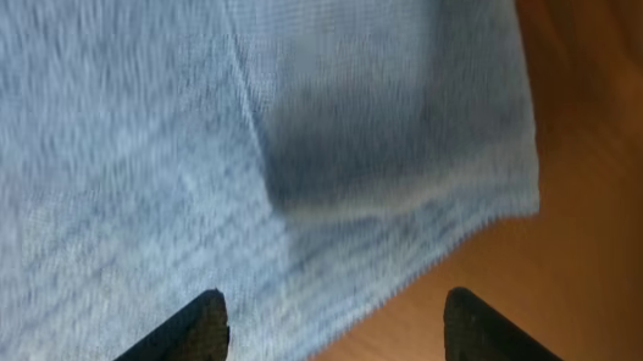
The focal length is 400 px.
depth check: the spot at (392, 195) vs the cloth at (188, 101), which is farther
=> the spot at (392, 195)
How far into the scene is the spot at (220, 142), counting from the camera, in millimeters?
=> 127mm
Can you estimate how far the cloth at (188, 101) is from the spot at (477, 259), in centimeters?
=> 13.2cm
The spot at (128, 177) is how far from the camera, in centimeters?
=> 12.5cm
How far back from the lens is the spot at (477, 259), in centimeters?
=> 16.9cm
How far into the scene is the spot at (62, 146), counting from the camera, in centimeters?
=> 11.7cm
